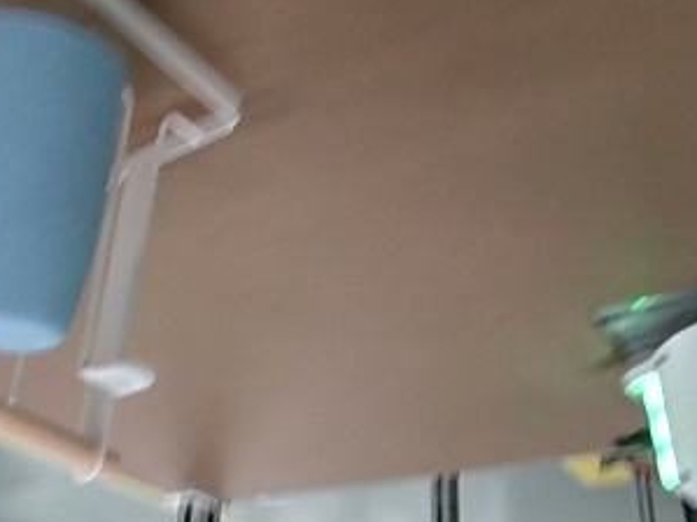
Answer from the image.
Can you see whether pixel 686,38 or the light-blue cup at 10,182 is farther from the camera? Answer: Pixel 686,38.
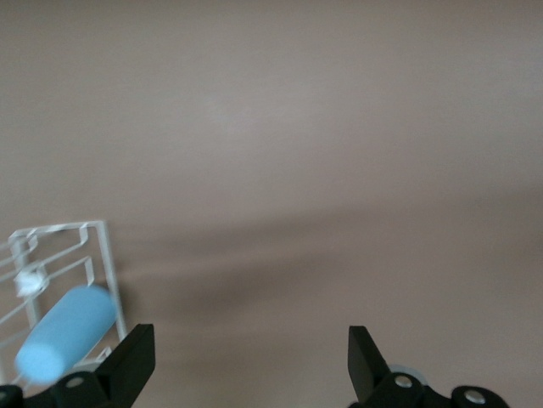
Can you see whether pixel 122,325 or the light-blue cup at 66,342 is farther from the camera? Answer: Pixel 122,325.
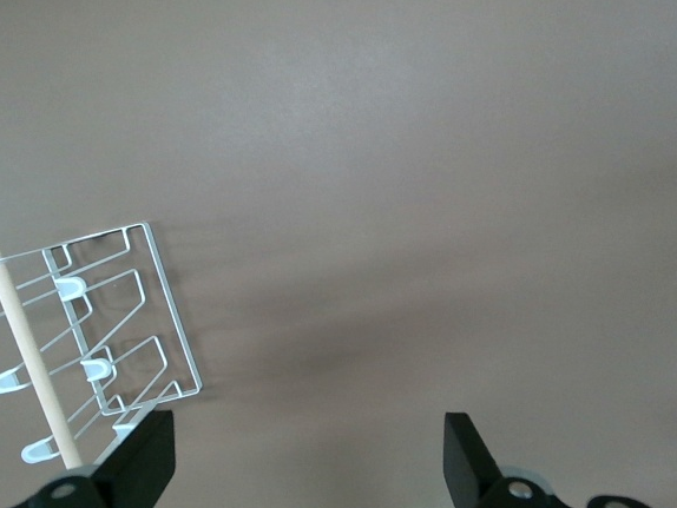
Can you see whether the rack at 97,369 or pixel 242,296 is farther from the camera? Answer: Pixel 242,296.
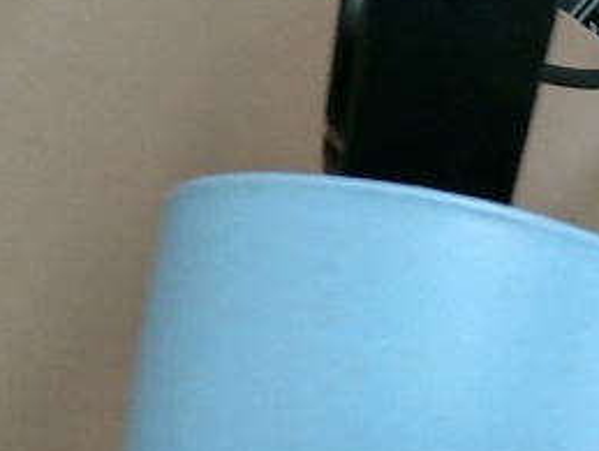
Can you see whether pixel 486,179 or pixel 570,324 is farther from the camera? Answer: Pixel 486,179.
